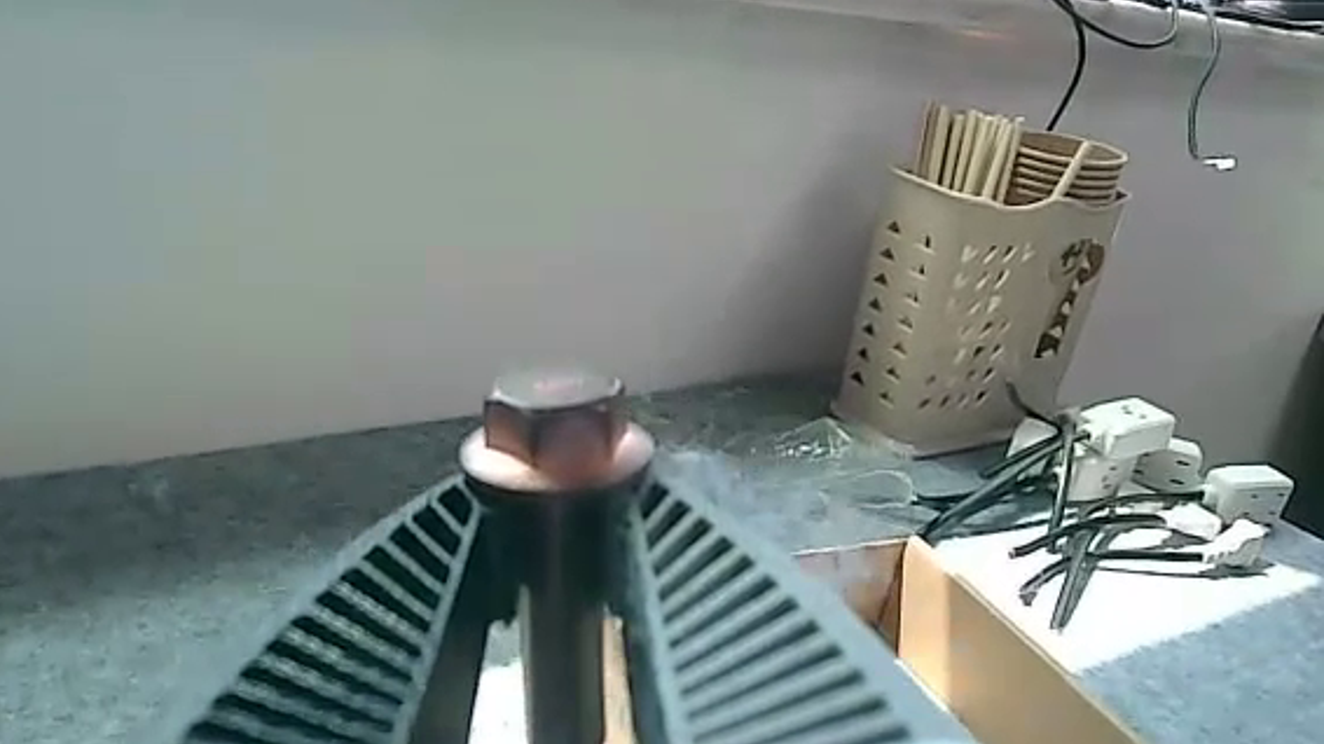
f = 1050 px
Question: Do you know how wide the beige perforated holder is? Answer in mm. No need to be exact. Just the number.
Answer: 144

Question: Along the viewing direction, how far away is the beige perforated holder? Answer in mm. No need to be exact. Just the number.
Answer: 619

